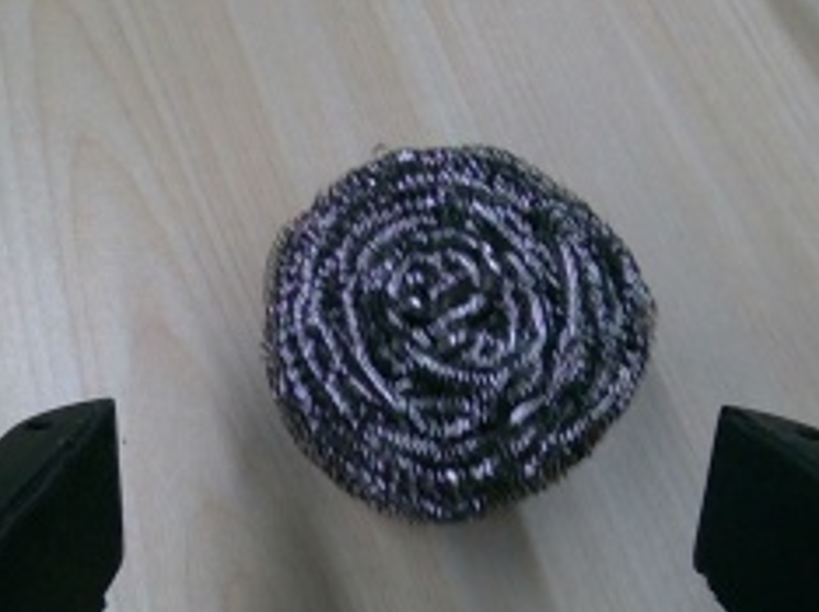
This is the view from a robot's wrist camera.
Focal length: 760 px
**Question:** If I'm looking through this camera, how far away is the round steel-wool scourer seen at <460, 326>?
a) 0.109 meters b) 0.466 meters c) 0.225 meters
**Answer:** a) 0.109 meters

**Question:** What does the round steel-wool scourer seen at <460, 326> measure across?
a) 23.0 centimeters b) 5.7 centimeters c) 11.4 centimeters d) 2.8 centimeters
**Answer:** b) 5.7 centimeters

